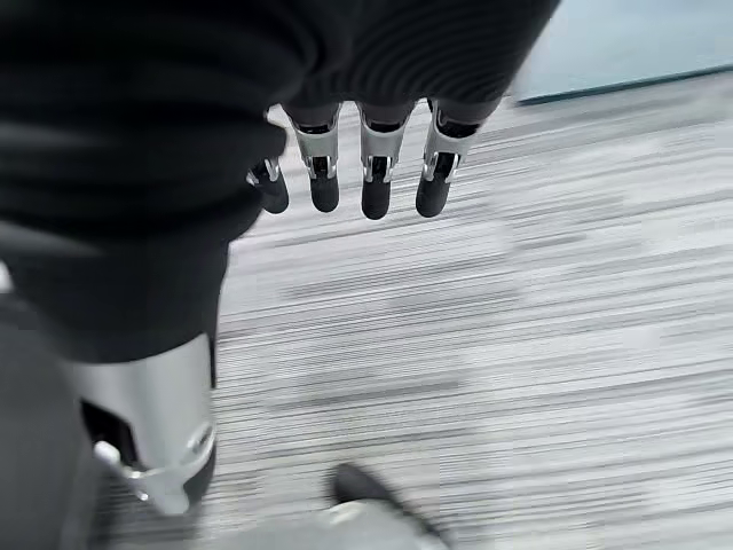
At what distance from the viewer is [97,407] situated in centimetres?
6.9

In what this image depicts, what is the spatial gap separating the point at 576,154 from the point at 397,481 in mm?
731

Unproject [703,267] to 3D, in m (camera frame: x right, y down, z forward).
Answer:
(0.627, -0.041, 0.638)

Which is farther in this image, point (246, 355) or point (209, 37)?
point (246, 355)

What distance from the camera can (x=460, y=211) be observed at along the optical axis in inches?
28.90

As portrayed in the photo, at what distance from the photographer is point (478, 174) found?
765mm

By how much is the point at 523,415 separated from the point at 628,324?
24.2cm

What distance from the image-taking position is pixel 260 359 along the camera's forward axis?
0.656 m

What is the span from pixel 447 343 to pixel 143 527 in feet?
1.865

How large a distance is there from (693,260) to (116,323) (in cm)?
87.8

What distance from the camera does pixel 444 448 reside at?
1.835ft

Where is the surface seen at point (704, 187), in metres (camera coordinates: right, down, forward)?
(0.693, -0.201, 0.701)

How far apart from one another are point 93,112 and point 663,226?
890 mm

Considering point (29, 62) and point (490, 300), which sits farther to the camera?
point (490, 300)

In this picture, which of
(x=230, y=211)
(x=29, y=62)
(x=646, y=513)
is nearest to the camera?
(x=29, y=62)

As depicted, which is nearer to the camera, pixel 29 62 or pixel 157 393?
pixel 29 62

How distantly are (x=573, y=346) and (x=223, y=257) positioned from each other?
673 mm

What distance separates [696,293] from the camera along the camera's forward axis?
2.035ft

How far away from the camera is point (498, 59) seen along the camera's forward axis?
70 mm

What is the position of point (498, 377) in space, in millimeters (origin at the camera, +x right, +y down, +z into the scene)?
(246, 142, 595)

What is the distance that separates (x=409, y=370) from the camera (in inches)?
24.22

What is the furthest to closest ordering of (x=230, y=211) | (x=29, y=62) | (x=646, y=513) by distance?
(x=646, y=513) > (x=230, y=211) > (x=29, y=62)

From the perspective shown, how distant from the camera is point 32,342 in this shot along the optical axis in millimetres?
314
